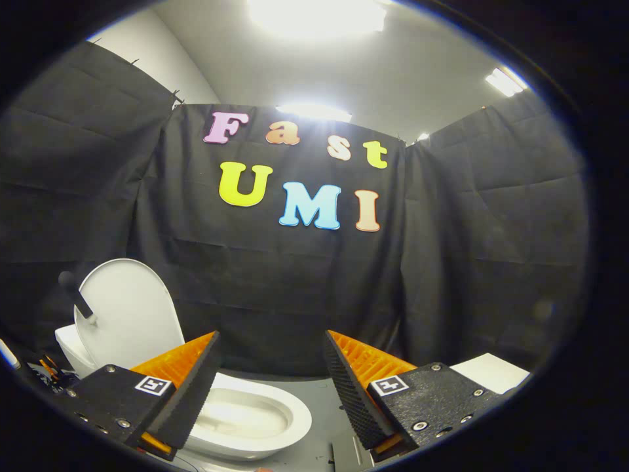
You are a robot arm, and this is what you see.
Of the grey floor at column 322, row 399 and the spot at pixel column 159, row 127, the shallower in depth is the grey floor at column 322, row 399.
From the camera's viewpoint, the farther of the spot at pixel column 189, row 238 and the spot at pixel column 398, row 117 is the spot at pixel column 398, row 117.
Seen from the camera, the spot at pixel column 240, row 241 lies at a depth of 46 inches.
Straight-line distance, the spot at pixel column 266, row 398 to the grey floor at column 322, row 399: 27 inches.
